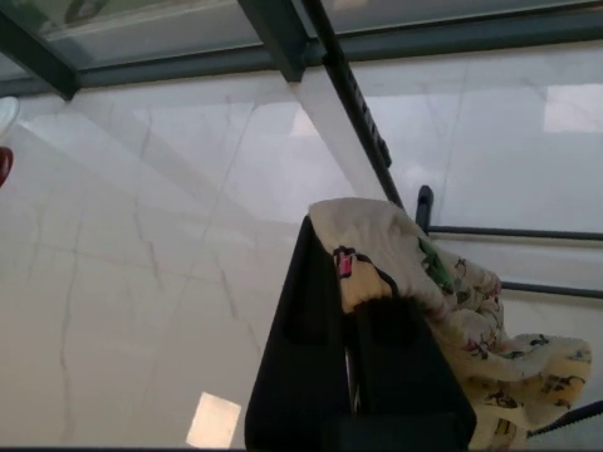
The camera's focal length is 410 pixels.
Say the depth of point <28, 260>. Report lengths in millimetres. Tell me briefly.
Seen from the camera, point <28, 260> lies at a depth of 1736mm.
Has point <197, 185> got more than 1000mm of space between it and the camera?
Yes
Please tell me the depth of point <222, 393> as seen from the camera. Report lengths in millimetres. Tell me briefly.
The camera sees point <222, 393> at a depth of 1168mm.
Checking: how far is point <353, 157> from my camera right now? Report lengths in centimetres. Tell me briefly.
Seen from the camera, point <353, 157> lies at a depth of 133.3cm.
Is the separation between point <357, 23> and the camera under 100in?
Yes
